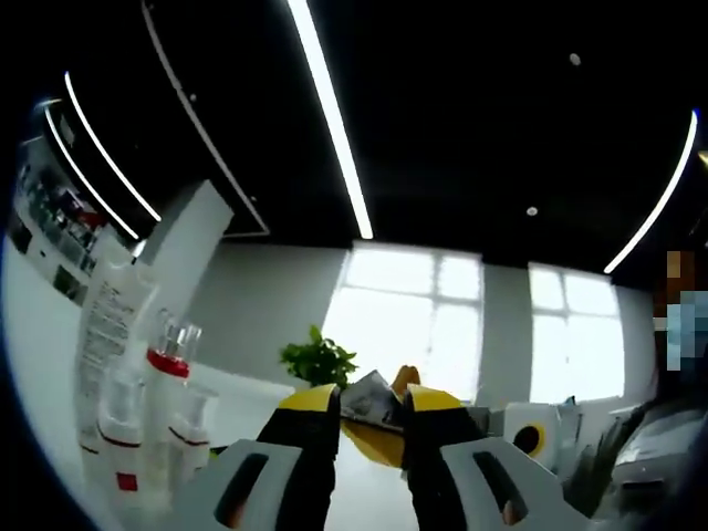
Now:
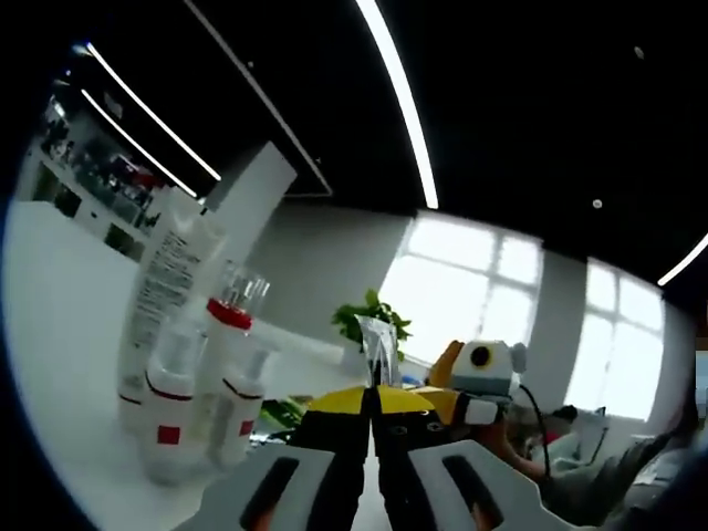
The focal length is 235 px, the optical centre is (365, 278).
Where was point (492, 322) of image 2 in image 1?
[441, 341]
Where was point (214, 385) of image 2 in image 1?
[161, 434]
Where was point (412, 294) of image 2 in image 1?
[356, 326]
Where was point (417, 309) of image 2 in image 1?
[362, 339]
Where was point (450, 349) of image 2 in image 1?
[401, 374]
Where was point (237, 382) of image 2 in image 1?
[181, 429]
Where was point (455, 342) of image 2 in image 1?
[405, 367]
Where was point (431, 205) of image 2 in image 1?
[366, 235]
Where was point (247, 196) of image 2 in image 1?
[186, 237]
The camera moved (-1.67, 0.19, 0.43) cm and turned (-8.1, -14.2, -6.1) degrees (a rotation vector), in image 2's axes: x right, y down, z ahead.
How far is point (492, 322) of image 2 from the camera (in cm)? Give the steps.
Match in image 1: (441, 341)
Lens distortion: too large to triangulate
Estimated depth ≈ 218.0 cm
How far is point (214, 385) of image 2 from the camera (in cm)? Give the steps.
Match in image 1: (161, 434)
Lens distortion: too large to triangulate
Estimated depth ≈ 13.5 cm
